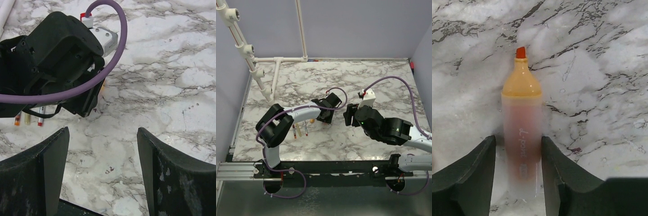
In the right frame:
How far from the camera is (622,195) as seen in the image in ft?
0.106

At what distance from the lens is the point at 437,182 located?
0.072 meters

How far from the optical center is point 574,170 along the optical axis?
8.8cm

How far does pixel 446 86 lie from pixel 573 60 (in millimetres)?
78

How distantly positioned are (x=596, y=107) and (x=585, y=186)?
0.081 meters

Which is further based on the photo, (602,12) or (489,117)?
(489,117)

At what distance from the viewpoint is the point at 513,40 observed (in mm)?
125

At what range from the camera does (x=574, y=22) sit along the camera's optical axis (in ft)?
0.403

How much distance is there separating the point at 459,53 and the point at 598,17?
0.261 feet

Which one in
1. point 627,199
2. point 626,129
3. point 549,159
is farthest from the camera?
point 626,129

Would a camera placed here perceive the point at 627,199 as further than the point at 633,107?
No

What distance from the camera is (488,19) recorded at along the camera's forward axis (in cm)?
11.9

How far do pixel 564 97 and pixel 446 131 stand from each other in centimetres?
8.1

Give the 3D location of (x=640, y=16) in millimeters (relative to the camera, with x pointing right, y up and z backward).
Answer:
(54, 50, -123)

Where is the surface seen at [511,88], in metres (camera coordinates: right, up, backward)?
(-0.016, 0.011, -0.126)

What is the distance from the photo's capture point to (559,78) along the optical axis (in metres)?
0.135

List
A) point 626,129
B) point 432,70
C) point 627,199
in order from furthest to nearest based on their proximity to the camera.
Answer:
1. point 626,129
2. point 432,70
3. point 627,199

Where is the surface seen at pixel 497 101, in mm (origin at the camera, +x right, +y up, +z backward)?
(-27, 4, -139)

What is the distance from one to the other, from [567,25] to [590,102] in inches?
1.93

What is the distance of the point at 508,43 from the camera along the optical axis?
12.5 centimetres

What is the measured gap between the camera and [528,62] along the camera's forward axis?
0.130 m

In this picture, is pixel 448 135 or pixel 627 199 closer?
pixel 627 199

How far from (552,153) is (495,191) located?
0.083 metres
